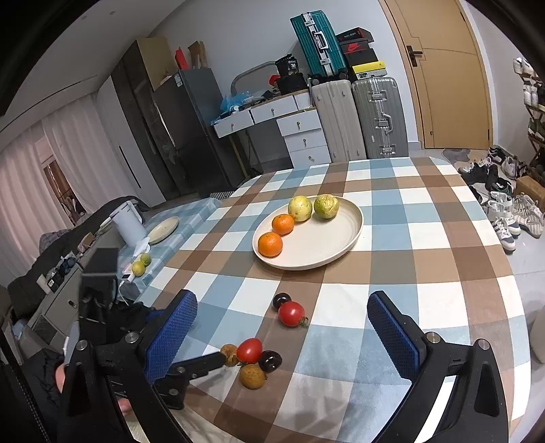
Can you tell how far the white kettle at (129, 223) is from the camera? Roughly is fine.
Depth: 94 cm.

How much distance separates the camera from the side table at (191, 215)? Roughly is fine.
Maybe 101 cm.

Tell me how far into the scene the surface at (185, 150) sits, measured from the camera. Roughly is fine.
Close to 213 cm.

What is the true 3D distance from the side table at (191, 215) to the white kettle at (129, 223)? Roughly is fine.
Just about 38 cm.

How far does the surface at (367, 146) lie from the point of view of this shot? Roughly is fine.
It's roughly 158 cm from the lens.

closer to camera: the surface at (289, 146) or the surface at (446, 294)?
The surface at (446, 294).

